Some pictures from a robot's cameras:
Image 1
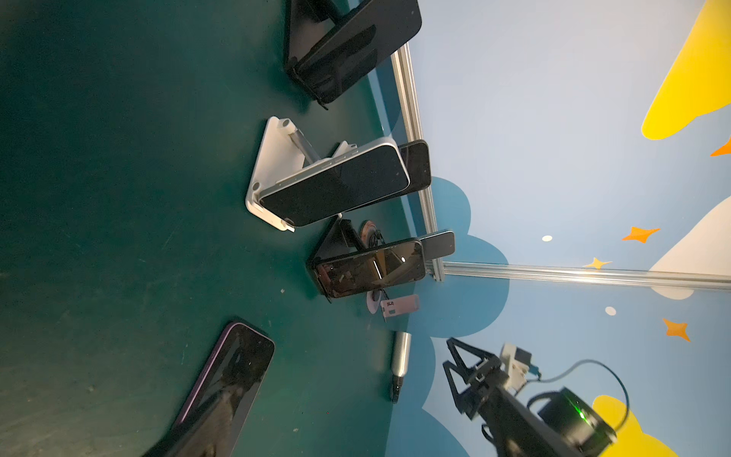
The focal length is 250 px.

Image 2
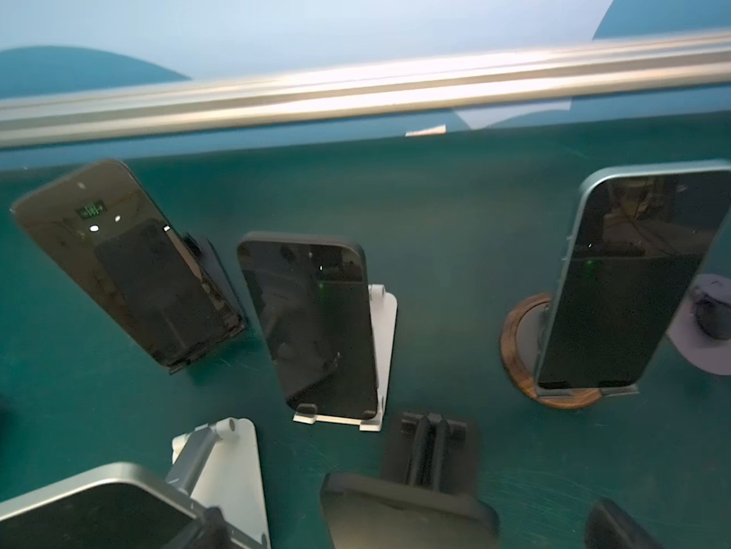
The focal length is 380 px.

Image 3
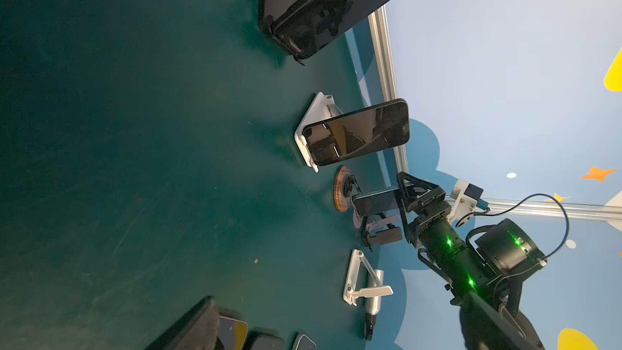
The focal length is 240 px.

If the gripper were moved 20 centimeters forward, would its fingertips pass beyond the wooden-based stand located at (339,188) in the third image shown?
no
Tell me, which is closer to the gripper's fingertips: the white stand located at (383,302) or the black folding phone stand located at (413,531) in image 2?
the black folding phone stand
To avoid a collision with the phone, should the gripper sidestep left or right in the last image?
left
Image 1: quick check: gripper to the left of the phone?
yes
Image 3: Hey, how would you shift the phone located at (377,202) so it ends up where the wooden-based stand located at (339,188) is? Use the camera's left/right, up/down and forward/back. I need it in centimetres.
7.2 centimeters to the left, then 2.3 centimeters up, then 1.6 centimeters forward
